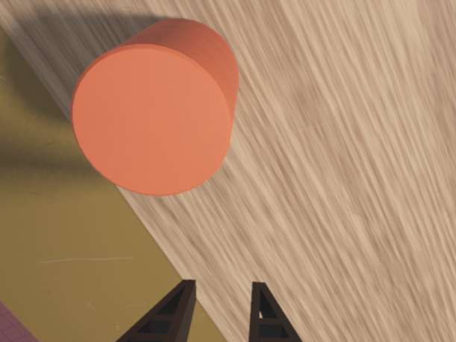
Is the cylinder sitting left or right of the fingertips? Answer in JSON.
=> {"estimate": "left"}
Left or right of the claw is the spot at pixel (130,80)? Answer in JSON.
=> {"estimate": "left"}
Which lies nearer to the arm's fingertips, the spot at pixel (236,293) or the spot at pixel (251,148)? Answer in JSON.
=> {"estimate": "spot at pixel (251,148)"}
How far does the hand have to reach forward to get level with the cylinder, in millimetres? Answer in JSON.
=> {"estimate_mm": 15}
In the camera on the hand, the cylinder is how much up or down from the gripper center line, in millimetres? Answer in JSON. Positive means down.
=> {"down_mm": -51}
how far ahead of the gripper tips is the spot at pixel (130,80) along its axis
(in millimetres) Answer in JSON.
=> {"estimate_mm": 14}
